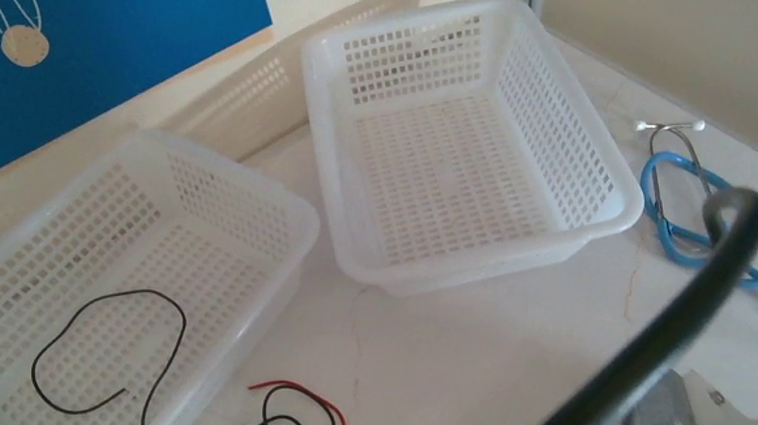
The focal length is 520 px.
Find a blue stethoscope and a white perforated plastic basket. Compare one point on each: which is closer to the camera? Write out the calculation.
Blue stethoscope: pixel (669, 232), depth ≈ 51.6 cm
White perforated plastic basket: pixel (472, 164), depth ≈ 59.1 cm
Depths: 51.6 < 59.1
Closer to the camera: blue stethoscope
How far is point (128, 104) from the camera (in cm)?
53.2
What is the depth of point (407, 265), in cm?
41.7
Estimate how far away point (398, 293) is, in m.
0.508
